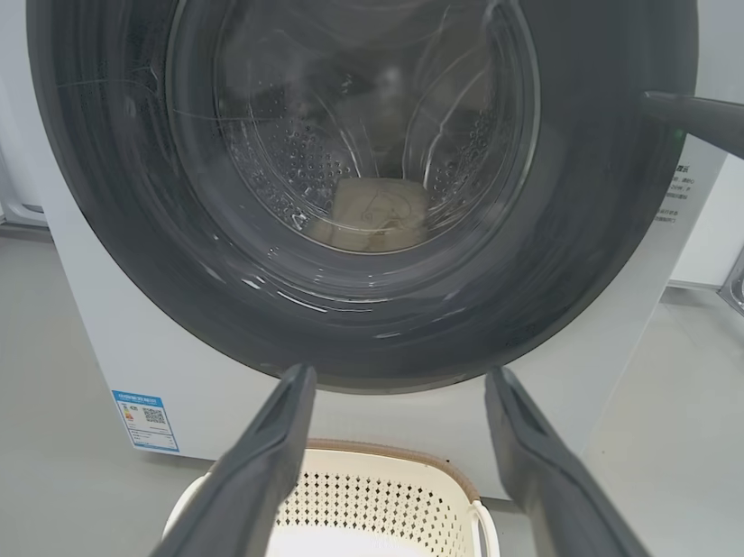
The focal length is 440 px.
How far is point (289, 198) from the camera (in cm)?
45.5
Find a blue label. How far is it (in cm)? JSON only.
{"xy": [145, 419], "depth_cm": 56.9}
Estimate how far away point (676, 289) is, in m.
1.224
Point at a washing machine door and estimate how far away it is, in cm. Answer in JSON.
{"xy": [588, 225], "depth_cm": 33.5}
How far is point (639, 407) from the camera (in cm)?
80.5
